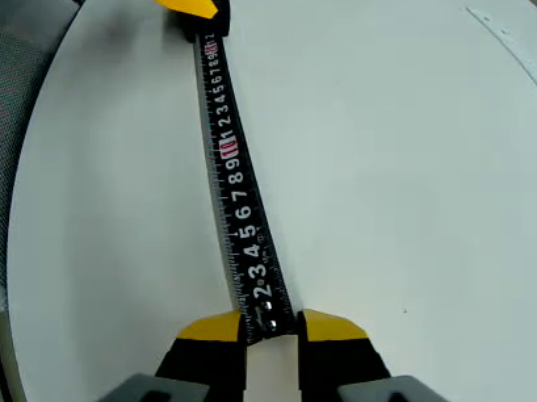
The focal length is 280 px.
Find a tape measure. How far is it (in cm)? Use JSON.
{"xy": [254, 273], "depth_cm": 11.8}
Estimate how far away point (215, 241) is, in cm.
14.2
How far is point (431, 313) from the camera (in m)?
0.12
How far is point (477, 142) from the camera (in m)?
0.17
